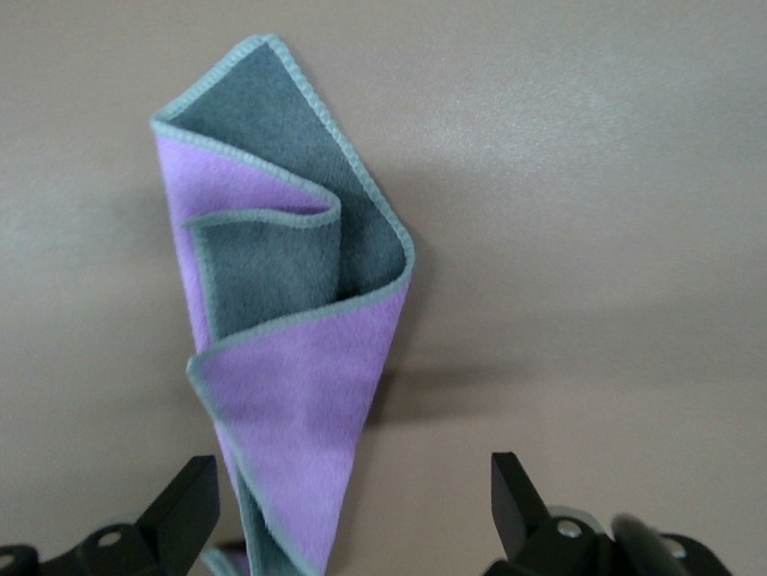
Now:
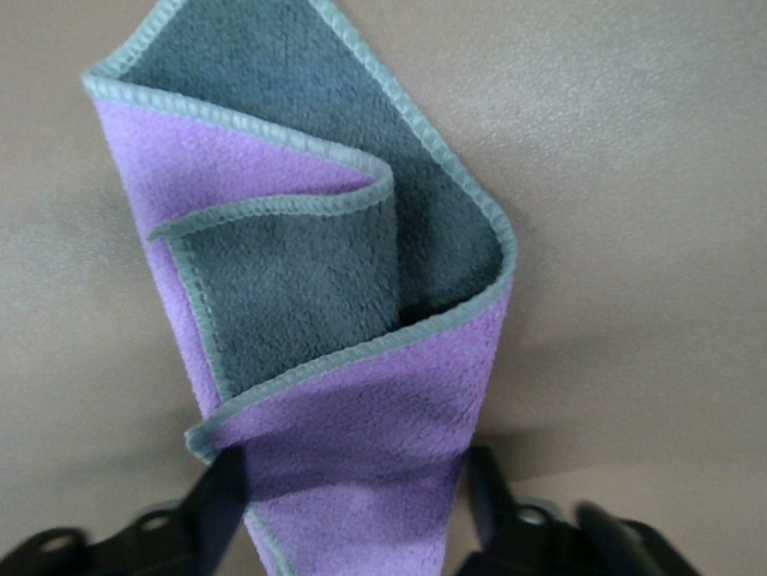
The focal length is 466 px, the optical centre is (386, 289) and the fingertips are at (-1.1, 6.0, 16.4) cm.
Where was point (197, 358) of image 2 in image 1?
[198, 310]
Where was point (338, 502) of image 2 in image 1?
[284, 418]
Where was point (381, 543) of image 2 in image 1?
[309, 449]
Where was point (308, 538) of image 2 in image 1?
[260, 443]
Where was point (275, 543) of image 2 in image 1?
[236, 445]
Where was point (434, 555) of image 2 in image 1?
[344, 460]
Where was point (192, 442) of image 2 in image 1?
[189, 368]
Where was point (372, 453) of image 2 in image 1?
[309, 386]
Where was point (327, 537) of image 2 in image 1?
[273, 443]
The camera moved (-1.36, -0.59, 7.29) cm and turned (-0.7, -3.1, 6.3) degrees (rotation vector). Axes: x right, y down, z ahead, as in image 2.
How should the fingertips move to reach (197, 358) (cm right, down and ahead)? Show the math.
Same point in image 1: (198, 310)
Lens distortion: small
With the camera's turn undone = (198, 310) rotated by (0.7, 3.1, -6.3) degrees = (230, 323)
Parallax in y = 323 - 358 = -35 px
Pixels from centre = 323 - 289 = 34 px
Depth = (focal length * move down - pixels from centre * move ahead) / parallax = (466 * (-0.59) - 34 * 7.29) / (-35) = (-274.94 - 247.86) / (-35) = -522.8 / (-35) = 14.9 cm
Right of the camera = (x - centre x) * depth / focal length = (197 - 386) * 14.9 / 466 = -6.0 cm
Down from the camera = (y - centre y) * depth / focal length = (358 - 289) * 14.9 / 466 = 2.2 cm
Offset = (right, down, depth) - fingertips = (-6.0, 2.2, 14.9) - (-1.1, 6.0, 16.4) = (-4.9, -3.8, -1.5) cm
Between the fingers? no
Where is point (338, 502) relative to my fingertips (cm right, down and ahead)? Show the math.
Same point in image 1: (284, 418)
Lens distortion: small
With the camera's turn undone = (284, 418) rotated by (0.7, 3.1, -6.3) degrees = (325, 420)
Parallax in y = 420 - 502 = -82 px
Pixels from centre = 420 - 289 = 131 px
Depth = (focal length * move down - pixels from centre * move ahead) / parallax = (466 * (-0.59) - 131 * 7.29) / (-82) = (-274.94 - 954.99) / (-82) = -1229.93 / (-82) = 15.0 cm
Right of the camera = (x - centre x) * depth / focal length = (338 - 386) * 15.0 / 466 = -1.5 cm
Down from the camera = (y - centre y) * depth / focal length = (502 - 289) * 15.0 / 466 = 6.9 cm
Offset = (right, down, depth) - fingertips = (-1.5, 6.9, 15.0) - (-1.1, 6.0, 16.4) = (-0.4, 0.9, -1.4) cm
Between the fingers? yes
